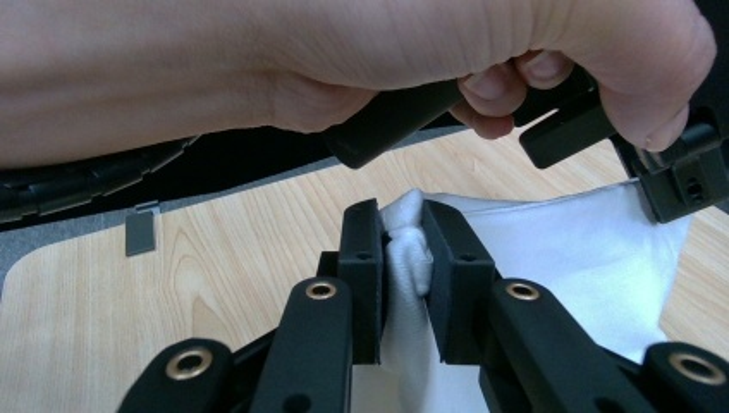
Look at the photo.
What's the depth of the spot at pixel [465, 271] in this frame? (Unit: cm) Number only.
9.1
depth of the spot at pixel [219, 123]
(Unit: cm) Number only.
9.1
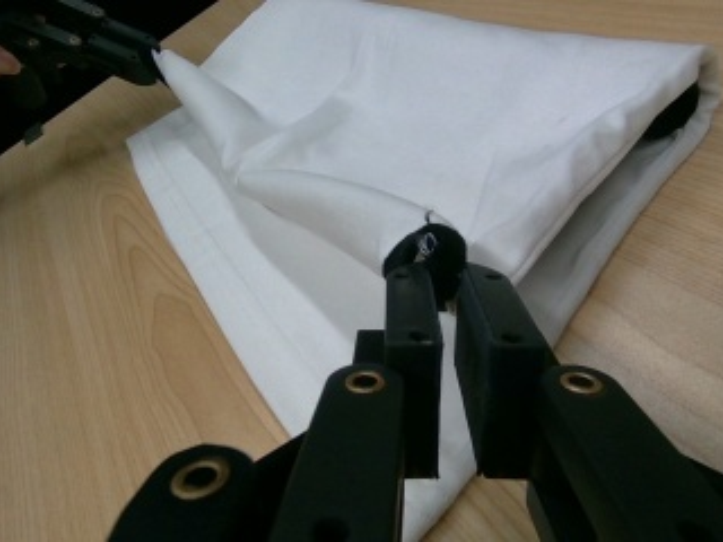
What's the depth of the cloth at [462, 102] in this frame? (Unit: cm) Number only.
21.1
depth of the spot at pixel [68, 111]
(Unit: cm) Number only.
54.0
